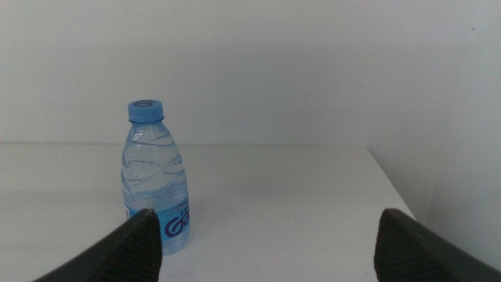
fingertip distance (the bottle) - 244 mm.
